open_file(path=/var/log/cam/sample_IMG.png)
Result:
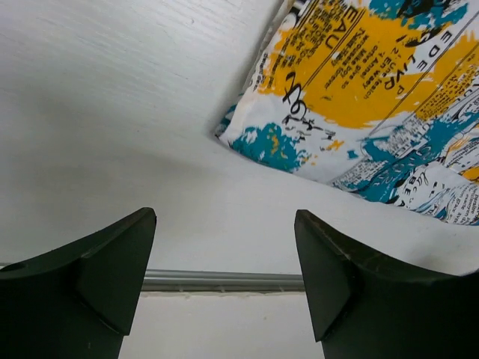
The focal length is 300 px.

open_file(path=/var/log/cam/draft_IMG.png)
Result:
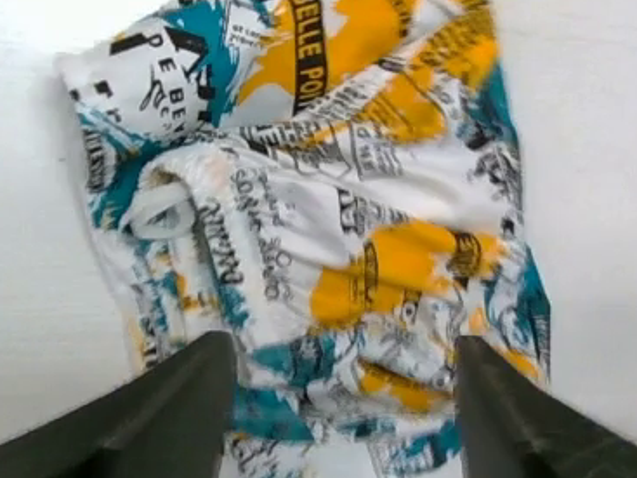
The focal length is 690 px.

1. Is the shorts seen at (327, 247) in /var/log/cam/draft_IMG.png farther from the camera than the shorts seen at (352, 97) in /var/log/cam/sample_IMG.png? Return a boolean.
True
